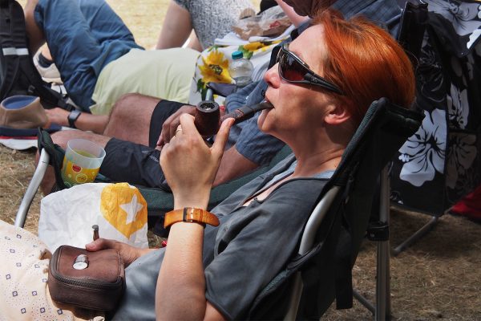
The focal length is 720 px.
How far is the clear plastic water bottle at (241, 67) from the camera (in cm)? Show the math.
Edges: (239, 50), (239, 87)
Real size ~ 19.9 cm
Apparent size = 87 - 50 = 37 px
Distance from the camera = focal length * real size / apparent size = 720 * 19.9 / 37 = 387.2 cm
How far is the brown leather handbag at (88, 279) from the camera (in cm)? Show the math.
Edges: (47, 279), (124, 279)
Real size ~ 21.9 cm
Apparent size = 124 - 47 = 77 px
Distance from the camera = focal length * real size / apparent size = 720 * 21.9 / 77 = 204.8 cm
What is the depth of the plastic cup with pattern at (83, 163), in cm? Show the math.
Edges: (81, 138), (81, 184)
Real size ~ 19.6 cm
Apparent size = 184 - 138 = 46 px
Distance from the camera = focal length * real size / apparent size = 720 * 19.6 / 46 = 306.8 cm
